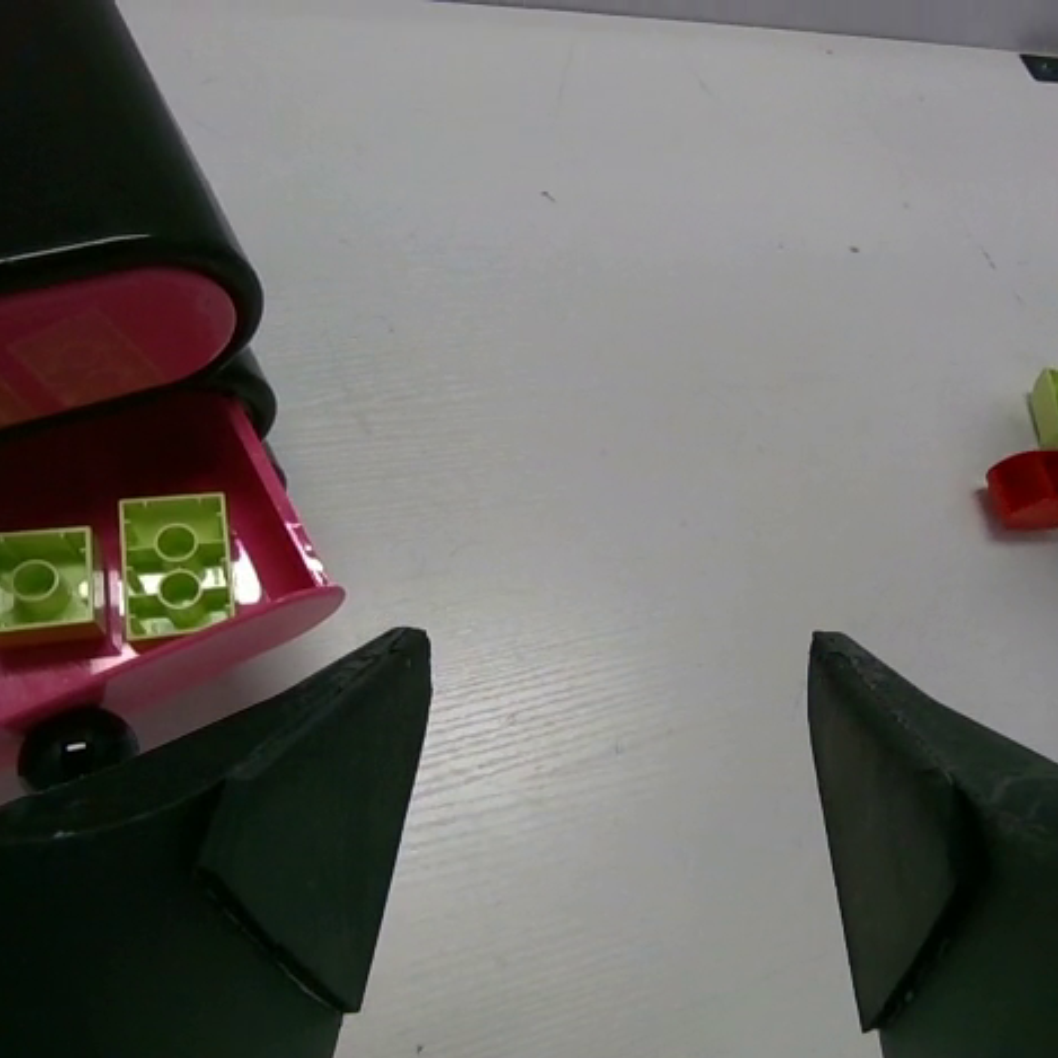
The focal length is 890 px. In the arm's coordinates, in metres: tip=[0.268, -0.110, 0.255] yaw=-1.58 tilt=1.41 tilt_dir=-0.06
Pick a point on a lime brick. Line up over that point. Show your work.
Lime brick: pixel (174, 535)
Spot straight below the gripper: (446, 877)
Gap right in the image ≈ -0.109 m
Gap up in the image ≈ 0.087 m
Image right, in the arm's axes = (cos(yaw), sin(yaw)) = (cos(-1.58), sin(-1.58)) = (-0.009, -1.000)
Image up, in the arm's axes = (-sin(yaw), cos(yaw)) = (1.000, -0.009)
Move = gap right * image right + gap up * image up = -0.109 * (-0.009, -1.000) + 0.087 * (1.000, -0.009) = (0.088, 0.108) m
Goal = tip + move = (0.268, -0.110) + (0.088, 0.108) = (0.356, -0.002) m
Distance to move = sqrt(0.088^2 + 0.108^2) = 0.139 m
Already lined up (within 0.02 m)? 0.139 >= 0.02, so no
